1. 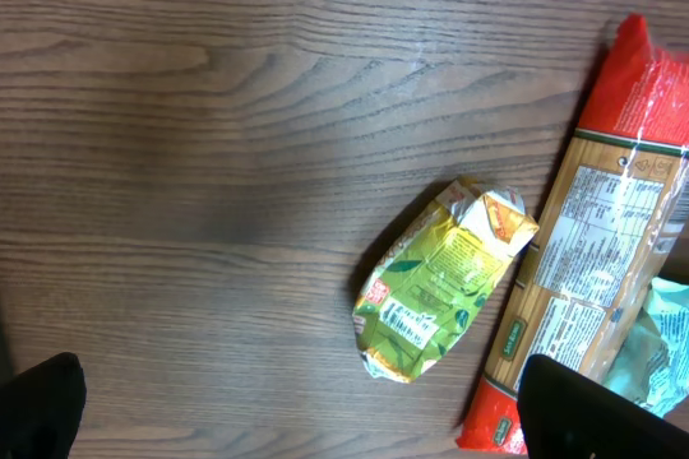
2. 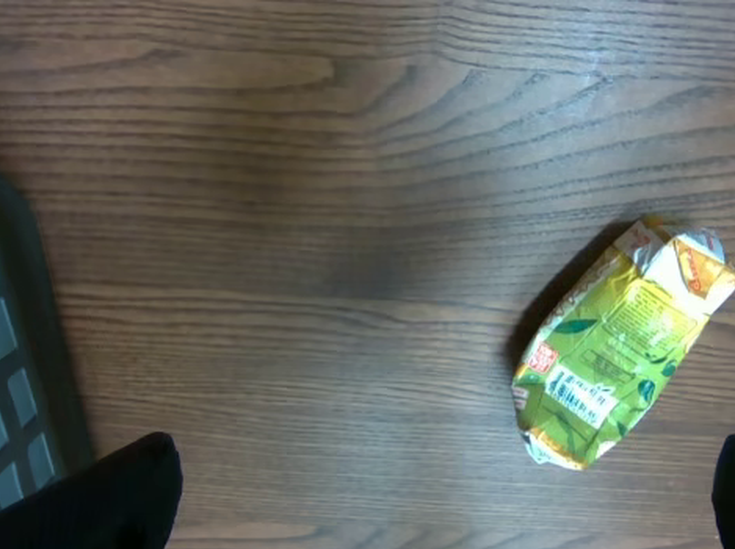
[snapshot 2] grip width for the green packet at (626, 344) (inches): 2.6
